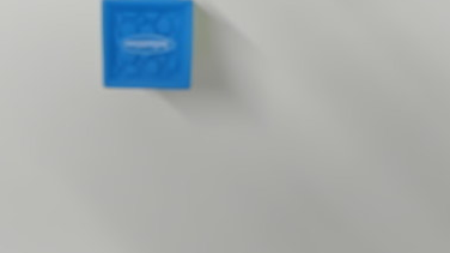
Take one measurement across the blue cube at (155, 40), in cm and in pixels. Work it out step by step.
True size ≈ 5.2 cm
Opposite edges: (103, 39), (192, 41)
Size in pixels = √((192 - 103)² + (41 - 39)²) = 89 px
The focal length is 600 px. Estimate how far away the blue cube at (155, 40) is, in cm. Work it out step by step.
Distance from the camera = focal length × true size / size in pixels = 600 × 5.2 / 89 = 35.1 cm
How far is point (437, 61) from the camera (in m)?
0.467
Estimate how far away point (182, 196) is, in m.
0.494
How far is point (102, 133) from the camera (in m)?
0.480
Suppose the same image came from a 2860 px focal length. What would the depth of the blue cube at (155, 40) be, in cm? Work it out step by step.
Distance from the camera = focal length × true size / size in pixels = 2860 × 5.2 / 89 = 167.1 cm
